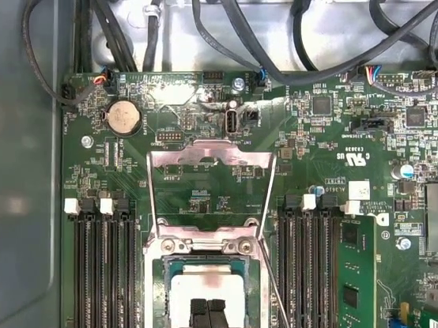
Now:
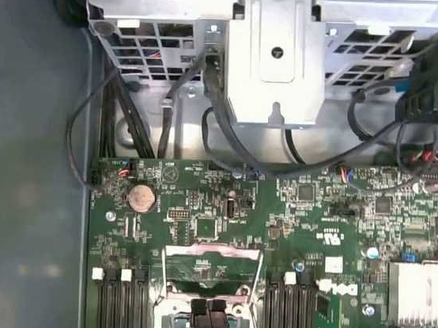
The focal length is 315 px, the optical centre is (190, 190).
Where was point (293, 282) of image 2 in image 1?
[313, 206]
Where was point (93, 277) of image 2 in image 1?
[66, 210]
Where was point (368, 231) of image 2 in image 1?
[399, 149]
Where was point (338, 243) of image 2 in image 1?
[364, 163]
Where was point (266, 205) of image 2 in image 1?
[274, 121]
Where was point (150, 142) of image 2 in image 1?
[134, 59]
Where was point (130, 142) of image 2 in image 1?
[111, 60]
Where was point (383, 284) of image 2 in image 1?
[419, 211]
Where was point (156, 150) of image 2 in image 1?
[140, 67]
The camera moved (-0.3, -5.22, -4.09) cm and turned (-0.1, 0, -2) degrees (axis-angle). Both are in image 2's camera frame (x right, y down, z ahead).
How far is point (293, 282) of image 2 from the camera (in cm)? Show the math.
Match in image 1: (313, 206)
Lens distortion: small
Without the rotation = (313, 206) rotated by (0.1, 0, 2) degrees = (312, 210)
Shift in y = 210 − 282 = -72 px
Pixels from centre = 210 − 190 = 20 px
Depth = (focal length × move down − pixels from centre × move ahead) ÷ shift = (315 × (-5.22) − 20 × (-4.09)) ÷ (-72) = (-1644.3 − (-81.8)) ÷ (-72) = -1562.5 ÷ (-72) = 21.7 cm
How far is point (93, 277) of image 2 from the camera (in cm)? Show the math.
Match in image 1: (66, 210)
Lens distortion: small
Without the rotation = (66, 210) rotated by (0.1, 0, 2) degrees = (65, 205)
Shift in y = 205 − 277 = -72 px
Pixels from centre = 205 − 190 = 15 px
Depth = (focal length × move down − pixels from centre × move ahead) ÷ shift = (315 × (-5.22) − 15 × (-4.09)) ÷ (-72) = (-1644.3 − (-61.35)) ÷ (-72) = -1582.95 ÷ (-72) = 22.0 cm
